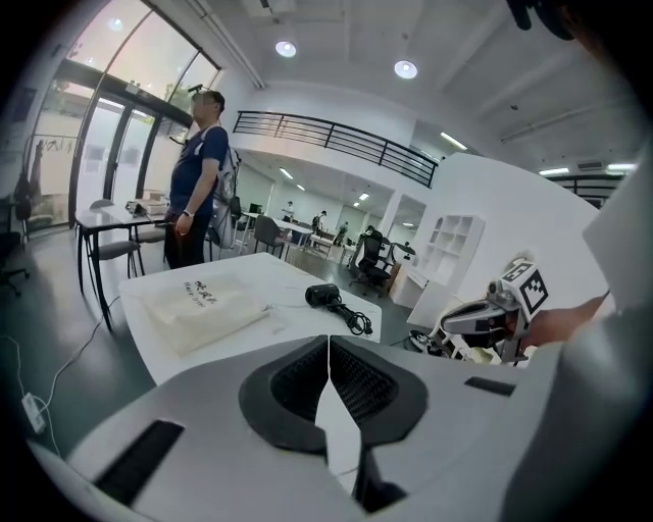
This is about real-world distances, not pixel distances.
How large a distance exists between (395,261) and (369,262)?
36.30 inches

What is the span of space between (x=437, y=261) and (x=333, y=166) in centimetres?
336.7

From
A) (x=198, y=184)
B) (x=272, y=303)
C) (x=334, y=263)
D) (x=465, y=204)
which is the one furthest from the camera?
(x=334, y=263)

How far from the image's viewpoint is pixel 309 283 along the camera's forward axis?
27.37 inches

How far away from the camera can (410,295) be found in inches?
104.10

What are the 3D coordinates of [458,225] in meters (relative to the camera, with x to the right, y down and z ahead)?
(2.153, -0.564, 2.069)

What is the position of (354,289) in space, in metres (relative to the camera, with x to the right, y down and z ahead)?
(0.499, 0.546, 2.834)

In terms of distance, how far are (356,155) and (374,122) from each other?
1280 mm

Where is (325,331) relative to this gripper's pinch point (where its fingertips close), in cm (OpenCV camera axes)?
(-1.4, 16.1, 32.4)

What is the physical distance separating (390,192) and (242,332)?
4839mm

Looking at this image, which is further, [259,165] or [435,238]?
[259,165]

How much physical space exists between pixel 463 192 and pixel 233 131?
6.447 m

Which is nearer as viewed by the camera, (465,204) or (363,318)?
(363,318)

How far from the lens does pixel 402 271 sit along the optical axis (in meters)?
2.832

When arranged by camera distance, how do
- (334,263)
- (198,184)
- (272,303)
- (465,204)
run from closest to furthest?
(272,303), (198,184), (465,204), (334,263)

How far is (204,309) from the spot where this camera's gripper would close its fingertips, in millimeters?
355

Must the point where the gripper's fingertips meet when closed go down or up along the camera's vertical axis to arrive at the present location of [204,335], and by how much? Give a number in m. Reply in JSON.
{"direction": "down", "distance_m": 0.108}

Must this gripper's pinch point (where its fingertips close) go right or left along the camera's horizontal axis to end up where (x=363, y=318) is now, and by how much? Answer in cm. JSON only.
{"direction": "right", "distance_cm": 11.1}

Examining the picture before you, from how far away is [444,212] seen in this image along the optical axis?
284.8cm

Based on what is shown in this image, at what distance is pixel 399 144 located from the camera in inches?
139.31

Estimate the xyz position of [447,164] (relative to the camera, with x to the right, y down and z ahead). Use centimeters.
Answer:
(305.0, -244.1, 298.2)

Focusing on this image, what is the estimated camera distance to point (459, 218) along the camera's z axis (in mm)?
2094

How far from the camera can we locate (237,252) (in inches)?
105.08

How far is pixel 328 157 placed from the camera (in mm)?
3682

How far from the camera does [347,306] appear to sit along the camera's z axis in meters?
0.622

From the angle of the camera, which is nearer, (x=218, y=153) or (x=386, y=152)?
(x=218, y=153)

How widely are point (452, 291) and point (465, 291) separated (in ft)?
0.691
